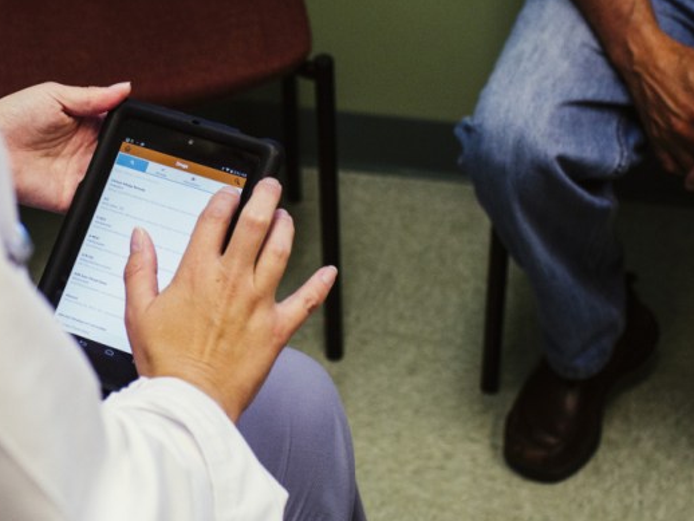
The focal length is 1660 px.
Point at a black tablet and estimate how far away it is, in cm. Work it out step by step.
Pixel: (146, 197)
Edges: (68, 331), (202, 119)
Span in the image = √((202 - 68)² + (331 - 119)²) = 251 px
Physical span ≈ 19.5 cm
Distance from the camera = focal length × physical span / span in the image = 1660 × 19.5 / 251 = 129.0 cm
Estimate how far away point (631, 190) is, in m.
2.093
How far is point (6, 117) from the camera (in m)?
1.291
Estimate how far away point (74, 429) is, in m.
0.913
